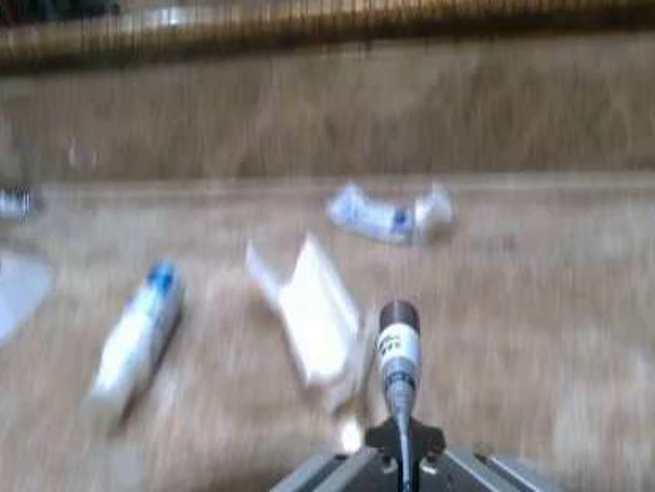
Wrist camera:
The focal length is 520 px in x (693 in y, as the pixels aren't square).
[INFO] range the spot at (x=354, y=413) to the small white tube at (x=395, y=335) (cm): 15.6
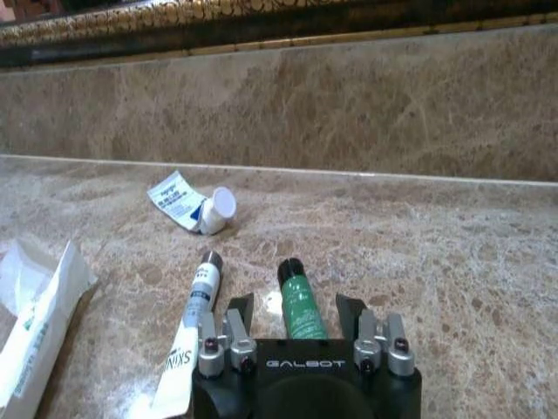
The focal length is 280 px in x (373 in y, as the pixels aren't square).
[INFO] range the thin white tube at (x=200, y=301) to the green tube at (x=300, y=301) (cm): 8.4
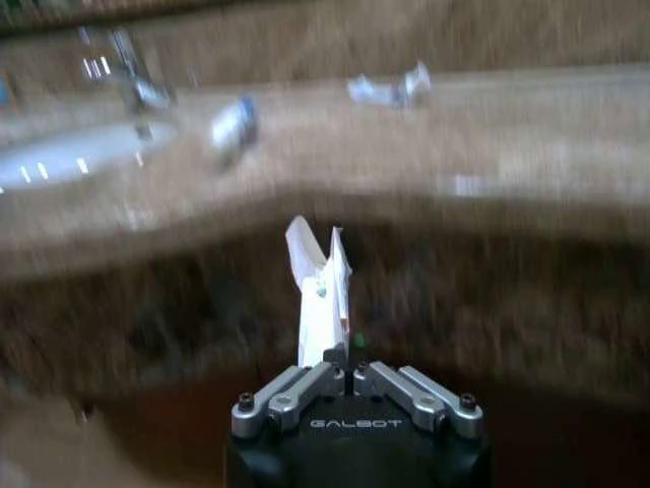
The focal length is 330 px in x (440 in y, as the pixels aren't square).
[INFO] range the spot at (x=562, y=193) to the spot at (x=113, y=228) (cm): 43.5
